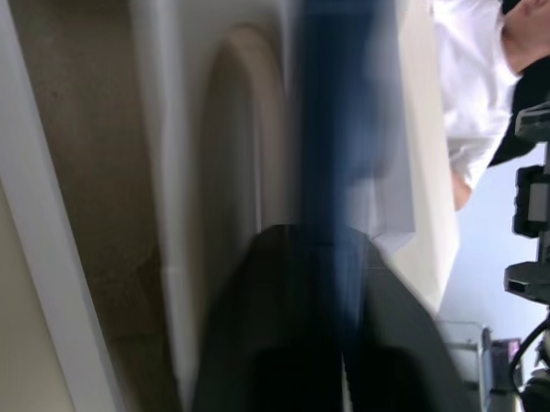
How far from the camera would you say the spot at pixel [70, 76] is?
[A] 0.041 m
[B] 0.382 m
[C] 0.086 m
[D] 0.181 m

C

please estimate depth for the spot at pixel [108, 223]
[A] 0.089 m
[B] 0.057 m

A

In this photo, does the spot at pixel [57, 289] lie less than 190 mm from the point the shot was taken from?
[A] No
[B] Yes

B

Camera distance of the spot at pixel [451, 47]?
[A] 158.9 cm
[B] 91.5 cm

B

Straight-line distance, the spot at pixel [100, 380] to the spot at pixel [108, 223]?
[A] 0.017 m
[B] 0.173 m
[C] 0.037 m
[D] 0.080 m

C

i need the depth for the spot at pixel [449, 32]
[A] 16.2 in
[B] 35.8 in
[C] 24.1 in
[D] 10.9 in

B

